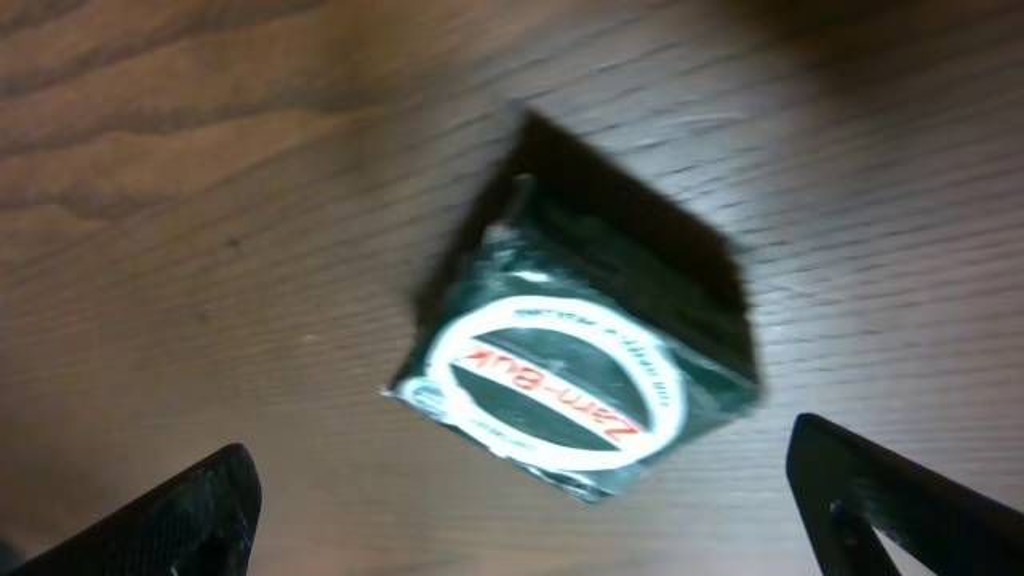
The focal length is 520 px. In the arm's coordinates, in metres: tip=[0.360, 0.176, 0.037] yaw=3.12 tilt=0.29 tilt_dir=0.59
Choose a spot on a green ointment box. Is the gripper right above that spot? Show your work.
Green ointment box: at (581, 360)
Going straight down, the gripper lands at: (531, 391)
Offset right in the picture ≈ 0.011 m
Offset up in the picture ≈ 0.011 m
Picture right, in the arm's axes = (cos(yaw), sin(yaw)) = (cos(3.12), sin(3.12)) = (-1.000, 0.022)
Picture up, in the arm's axes = (-sin(yaw), cos(yaw)) = (-0.022, -1.000)
Move = offset right × picture right + offset up × picture up = 0.011 × (-1.000, 0.022) + 0.011 × (-0.022, -1.000) = (-0.011, -0.011) m
New position = tip + move = (0.360, 0.176) + (-0.011, -0.011) = (0.349, 0.165) m
Distance to move = √((-0.011)² + (-0.011)²) = 0.016 m
Lined up (within 0.02 m)? 0.016 < 0.02, so yes
